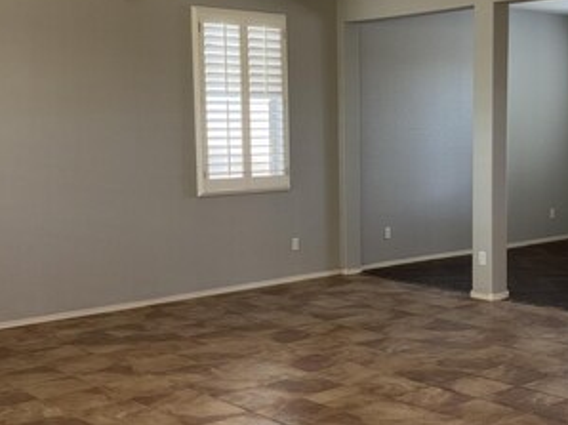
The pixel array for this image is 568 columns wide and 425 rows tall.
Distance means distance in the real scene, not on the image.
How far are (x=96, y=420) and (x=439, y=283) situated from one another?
4207mm

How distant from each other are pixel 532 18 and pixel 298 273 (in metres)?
4.37

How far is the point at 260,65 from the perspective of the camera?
7693 mm

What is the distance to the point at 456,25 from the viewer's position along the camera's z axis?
30.8 ft

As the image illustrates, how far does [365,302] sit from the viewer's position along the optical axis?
7.18 meters

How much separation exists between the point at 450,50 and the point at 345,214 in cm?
234

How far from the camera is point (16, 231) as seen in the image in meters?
6.52

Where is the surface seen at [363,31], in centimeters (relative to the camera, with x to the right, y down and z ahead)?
(78, -176, 852)

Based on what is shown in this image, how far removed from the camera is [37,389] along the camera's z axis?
16.5 ft

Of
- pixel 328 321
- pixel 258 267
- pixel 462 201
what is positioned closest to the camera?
pixel 328 321

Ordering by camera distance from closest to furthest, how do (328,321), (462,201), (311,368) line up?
(311,368) < (328,321) < (462,201)

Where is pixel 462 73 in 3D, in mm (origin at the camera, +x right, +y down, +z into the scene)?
(1953, -1523, 9487)

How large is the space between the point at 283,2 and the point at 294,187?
166 cm

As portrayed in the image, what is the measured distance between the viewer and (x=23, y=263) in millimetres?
6580

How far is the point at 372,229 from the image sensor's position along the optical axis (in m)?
8.79

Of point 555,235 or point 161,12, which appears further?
point 555,235

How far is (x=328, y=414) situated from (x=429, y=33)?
18.7 feet

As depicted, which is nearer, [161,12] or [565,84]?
[161,12]

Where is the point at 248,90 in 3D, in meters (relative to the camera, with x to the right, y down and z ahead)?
(-0.30, -1.05, 7.62)

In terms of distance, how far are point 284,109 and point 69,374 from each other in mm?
3447

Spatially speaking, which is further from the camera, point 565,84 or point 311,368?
point 565,84

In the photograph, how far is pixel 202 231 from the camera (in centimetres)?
748

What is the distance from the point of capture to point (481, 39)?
22.7 ft
